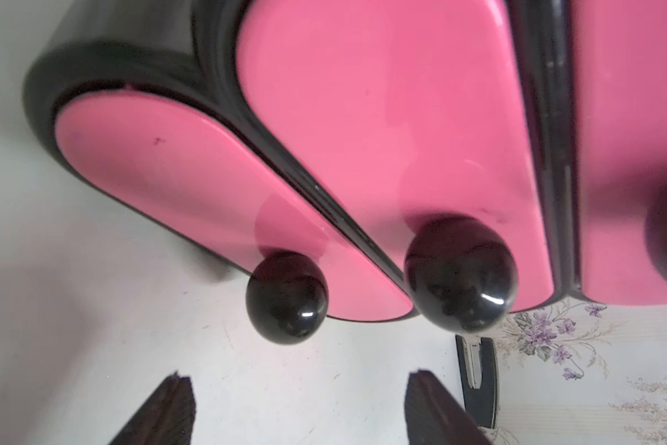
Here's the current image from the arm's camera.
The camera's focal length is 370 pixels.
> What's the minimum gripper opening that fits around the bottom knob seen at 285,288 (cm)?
2.7 cm
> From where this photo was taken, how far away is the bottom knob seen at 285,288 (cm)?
12.1 cm
